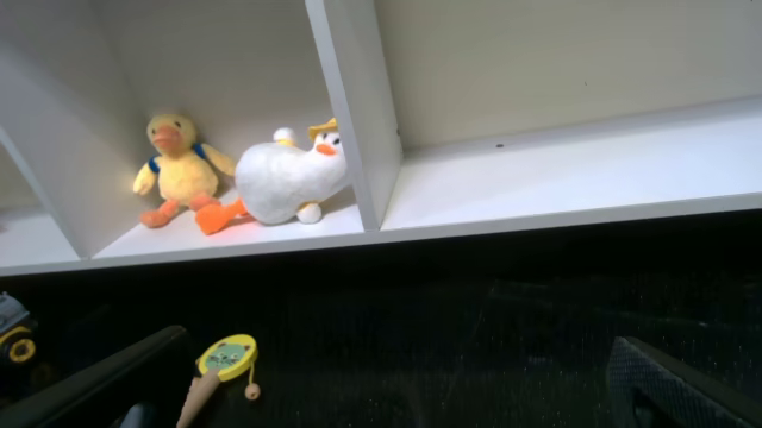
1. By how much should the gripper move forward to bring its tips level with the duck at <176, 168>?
About 299 millimetres.
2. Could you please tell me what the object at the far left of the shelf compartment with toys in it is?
A yellow plush duck
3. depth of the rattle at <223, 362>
About 324 millimetres.
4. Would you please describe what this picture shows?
Two plush toys sit in a compartment of a white shelf, next to an empty compartment, while a round toy with a handle lies on a dark surface below, between the dark gripper fingers.
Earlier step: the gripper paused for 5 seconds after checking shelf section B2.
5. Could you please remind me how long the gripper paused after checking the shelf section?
5 seconds
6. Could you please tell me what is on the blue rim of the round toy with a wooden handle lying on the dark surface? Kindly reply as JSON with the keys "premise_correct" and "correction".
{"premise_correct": false, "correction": "The rim of the round toy is yellow, not blue."}
